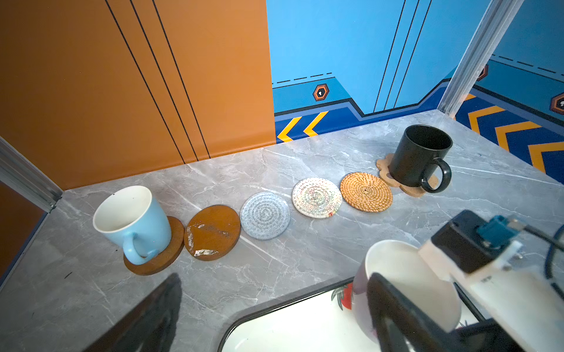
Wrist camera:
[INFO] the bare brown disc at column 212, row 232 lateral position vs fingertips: left: 5 inches
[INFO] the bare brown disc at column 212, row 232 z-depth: 15 inches
